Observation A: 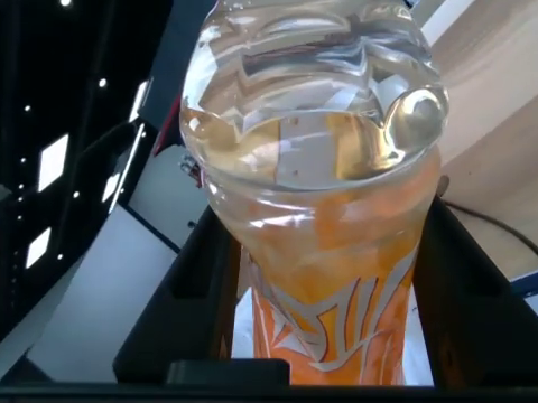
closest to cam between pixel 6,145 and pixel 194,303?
Pixel 194,303.

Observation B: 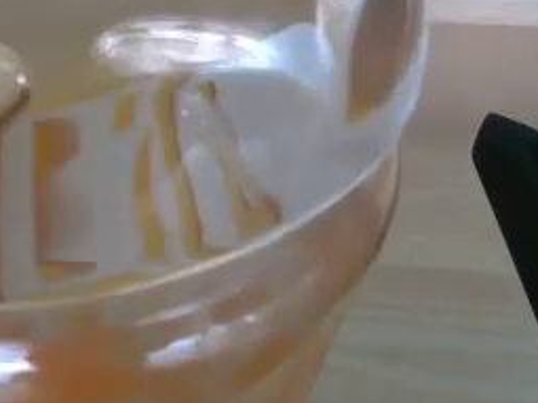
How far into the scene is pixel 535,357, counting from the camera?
Roughly 10.0 in.

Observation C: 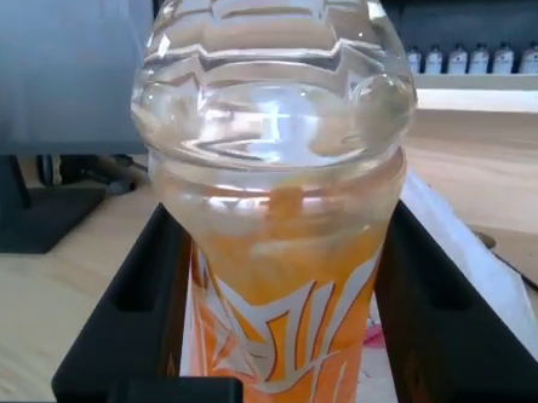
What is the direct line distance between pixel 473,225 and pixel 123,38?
Roughly 19.1 in.

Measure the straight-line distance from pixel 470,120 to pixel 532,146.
Roughly 2.8 in.

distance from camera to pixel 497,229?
Roughly 19.8 in.

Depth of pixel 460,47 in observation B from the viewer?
Roughly 16.6 in.

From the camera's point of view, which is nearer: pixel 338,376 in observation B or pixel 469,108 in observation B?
Pixel 338,376 in observation B.

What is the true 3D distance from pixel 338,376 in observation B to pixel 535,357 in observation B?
Roughly 2.7 in.

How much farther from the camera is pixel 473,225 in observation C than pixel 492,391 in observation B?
10.7 in.

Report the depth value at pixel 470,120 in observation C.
Roughly 18.4 in.

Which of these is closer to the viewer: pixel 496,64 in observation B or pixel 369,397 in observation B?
Pixel 369,397 in observation B.

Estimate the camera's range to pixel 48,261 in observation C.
Roughly 17.9 in.

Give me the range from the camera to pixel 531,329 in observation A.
Roughly 2.7 in.

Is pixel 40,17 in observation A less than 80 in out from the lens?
Nope.

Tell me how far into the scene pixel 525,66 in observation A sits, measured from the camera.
Roughly 16.1 in.

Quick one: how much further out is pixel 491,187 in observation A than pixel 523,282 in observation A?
Roughly 7.7 in.

